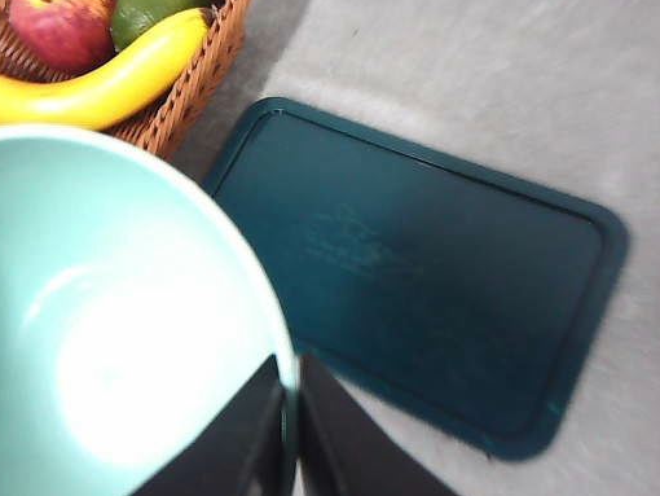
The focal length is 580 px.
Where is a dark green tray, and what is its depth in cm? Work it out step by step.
Pixel: (449, 280)
Endpoints: (218, 201), (588, 346)
Span in pixels = √((588 − 218)² + (346 − 201)²) = 397 px
Physical span ≈ 24.8 cm
Depth = focal length × physical span / span in pixels = 580 × 24.8 / 397 = 36.2 cm
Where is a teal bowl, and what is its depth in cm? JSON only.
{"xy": [69, 306], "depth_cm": 17.7}
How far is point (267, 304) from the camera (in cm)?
11.4
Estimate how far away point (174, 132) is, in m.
0.406
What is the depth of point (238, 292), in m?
0.157
